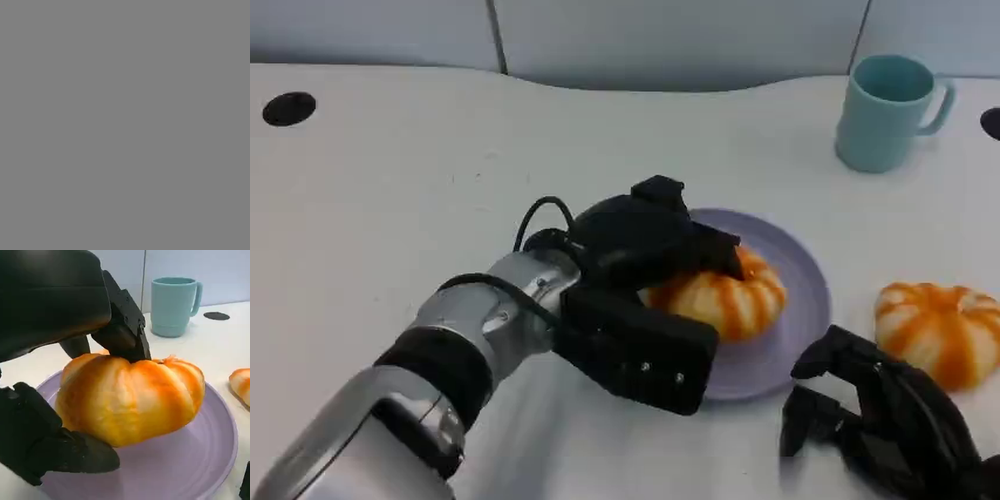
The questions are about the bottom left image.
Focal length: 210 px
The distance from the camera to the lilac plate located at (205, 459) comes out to 18.7 centimeters.
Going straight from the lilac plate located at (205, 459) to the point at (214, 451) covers 1.2 centimeters.
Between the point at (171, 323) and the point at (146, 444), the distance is 27.8 centimeters.
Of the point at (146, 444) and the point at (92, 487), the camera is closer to the point at (92, 487).
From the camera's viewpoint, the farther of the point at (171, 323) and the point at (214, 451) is the point at (171, 323).
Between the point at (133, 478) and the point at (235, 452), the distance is 8.9 centimeters.
